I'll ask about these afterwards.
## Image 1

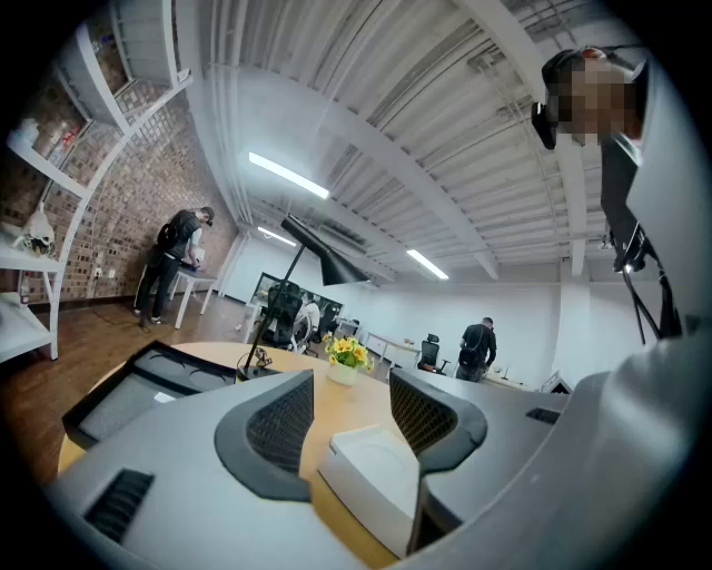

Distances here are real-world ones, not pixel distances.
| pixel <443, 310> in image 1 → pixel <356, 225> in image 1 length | 288cm |
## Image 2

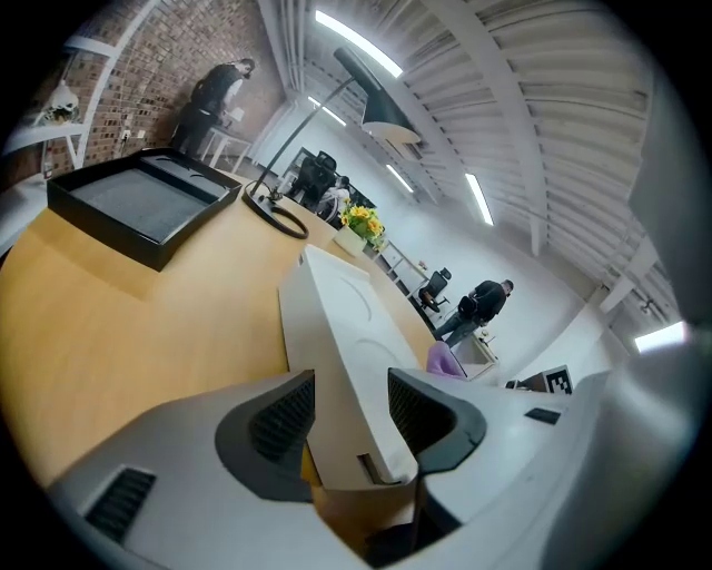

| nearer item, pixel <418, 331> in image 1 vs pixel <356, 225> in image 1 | Pixel <356, 225> in image 1 |
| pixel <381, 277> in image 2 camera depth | 71cm |
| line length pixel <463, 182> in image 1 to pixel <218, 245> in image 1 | 577cm |
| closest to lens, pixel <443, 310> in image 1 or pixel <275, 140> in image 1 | Pixel <275, 140> in image 1 |
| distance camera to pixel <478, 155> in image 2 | 208cm |
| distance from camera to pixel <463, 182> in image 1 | 179cm |
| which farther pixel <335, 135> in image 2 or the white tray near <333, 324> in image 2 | Pixel <335, 135> in image 2 |
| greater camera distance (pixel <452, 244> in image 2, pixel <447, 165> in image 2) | Pixel <452, 244> in image 2 |
